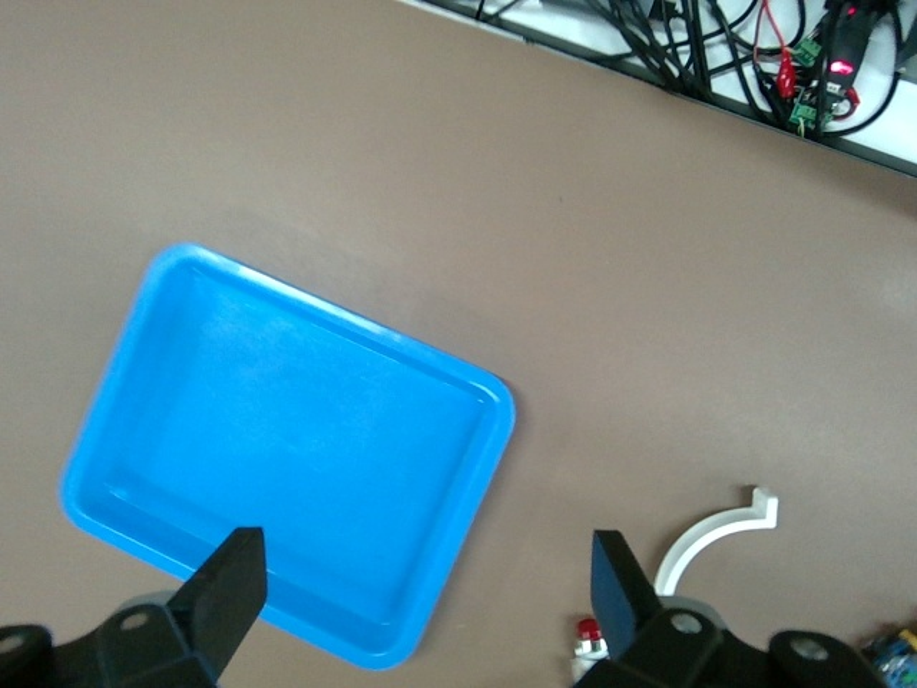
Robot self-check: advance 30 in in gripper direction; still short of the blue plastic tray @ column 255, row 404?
nope
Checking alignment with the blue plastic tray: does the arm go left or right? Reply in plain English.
Left, that's it.
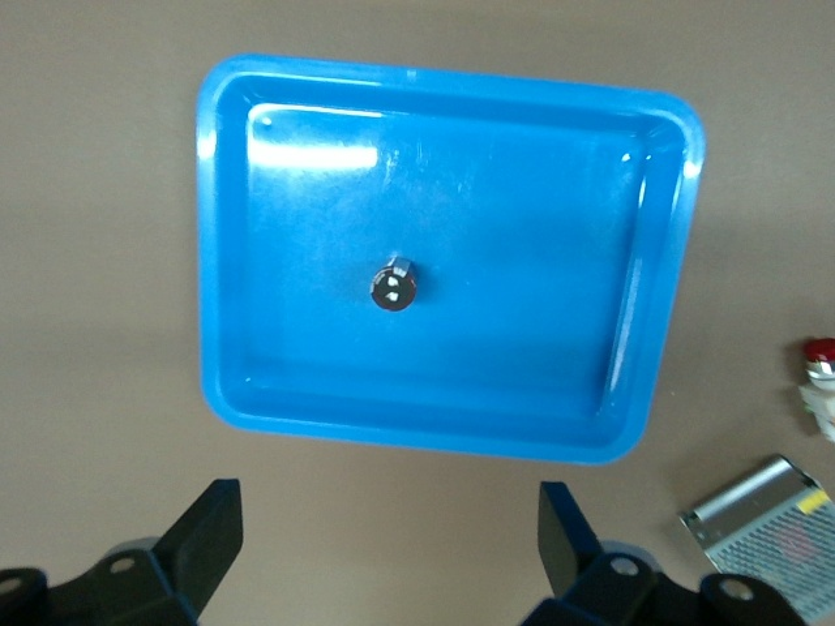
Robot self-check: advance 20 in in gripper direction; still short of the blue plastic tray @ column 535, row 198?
nope
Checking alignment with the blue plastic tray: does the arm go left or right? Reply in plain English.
Right, that's it.
